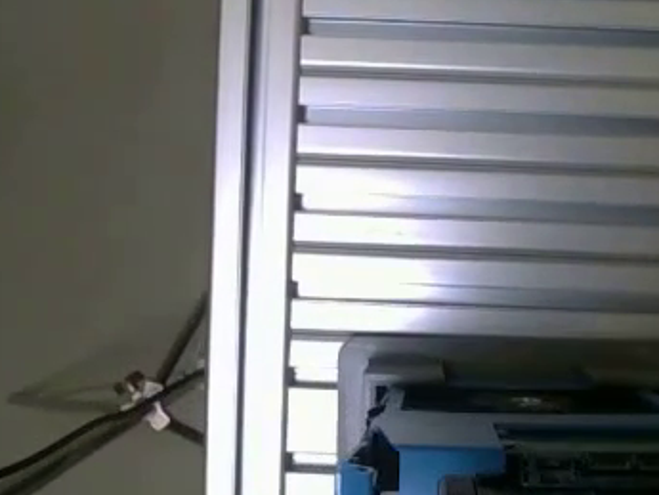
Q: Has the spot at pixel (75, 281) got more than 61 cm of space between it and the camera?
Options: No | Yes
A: Yes
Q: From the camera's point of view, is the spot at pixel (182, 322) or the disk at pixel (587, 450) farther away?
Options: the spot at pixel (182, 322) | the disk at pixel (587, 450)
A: the spot at pixel (182, 322)
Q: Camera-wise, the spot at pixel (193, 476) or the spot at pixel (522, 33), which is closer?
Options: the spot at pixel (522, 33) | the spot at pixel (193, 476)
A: the spot at pixel (522, 33)
